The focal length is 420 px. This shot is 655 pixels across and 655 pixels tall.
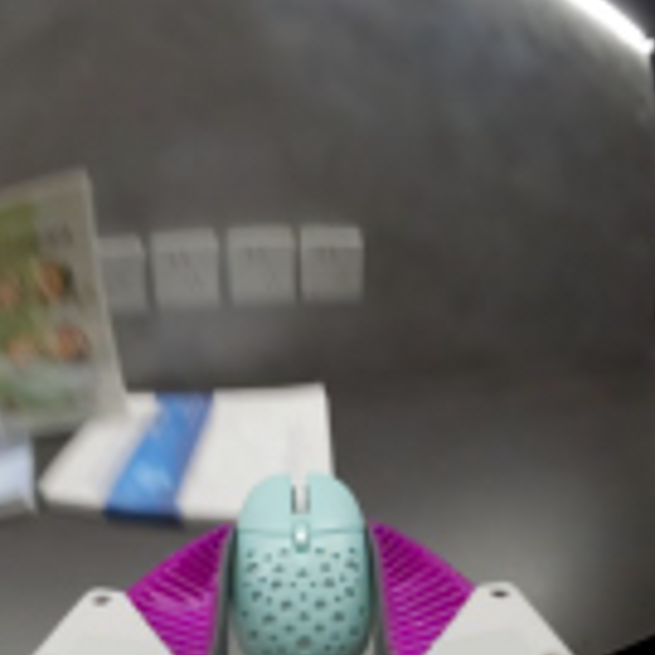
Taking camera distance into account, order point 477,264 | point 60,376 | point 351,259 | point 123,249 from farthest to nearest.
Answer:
point 477,264, point 351,259, point 123,249, point 60,376

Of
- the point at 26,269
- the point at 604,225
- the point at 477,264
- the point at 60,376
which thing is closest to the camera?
the point at 26,269

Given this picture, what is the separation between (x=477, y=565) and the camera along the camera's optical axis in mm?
309

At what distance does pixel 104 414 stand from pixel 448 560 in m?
0.441

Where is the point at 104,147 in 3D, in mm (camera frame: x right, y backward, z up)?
(-288, -471, 247)

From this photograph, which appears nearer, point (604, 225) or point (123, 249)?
point (123, 249)

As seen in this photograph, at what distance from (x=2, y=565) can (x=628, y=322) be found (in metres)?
1.213

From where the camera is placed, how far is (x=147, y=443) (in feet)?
1.417

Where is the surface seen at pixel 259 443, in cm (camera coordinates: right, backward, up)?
(-7.3, -44.9, -12.7)

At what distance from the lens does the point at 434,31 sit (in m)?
0.545

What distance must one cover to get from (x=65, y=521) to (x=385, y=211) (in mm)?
573

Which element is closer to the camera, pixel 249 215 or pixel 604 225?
pixel 249 215

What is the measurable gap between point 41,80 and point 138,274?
337 millimetres

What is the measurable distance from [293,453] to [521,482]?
10.29 inches

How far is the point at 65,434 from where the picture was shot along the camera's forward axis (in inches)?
18.63

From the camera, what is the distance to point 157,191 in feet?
1.677

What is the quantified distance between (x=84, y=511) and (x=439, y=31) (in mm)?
820

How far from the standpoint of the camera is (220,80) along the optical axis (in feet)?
1.607

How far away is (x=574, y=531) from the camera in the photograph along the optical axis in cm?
33.7

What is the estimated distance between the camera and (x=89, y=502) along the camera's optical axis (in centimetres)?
33.4

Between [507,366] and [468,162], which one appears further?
[507,366]

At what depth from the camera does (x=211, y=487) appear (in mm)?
372

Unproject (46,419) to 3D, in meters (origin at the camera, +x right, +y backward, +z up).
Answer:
(-0.372, -0.464, -0.115)
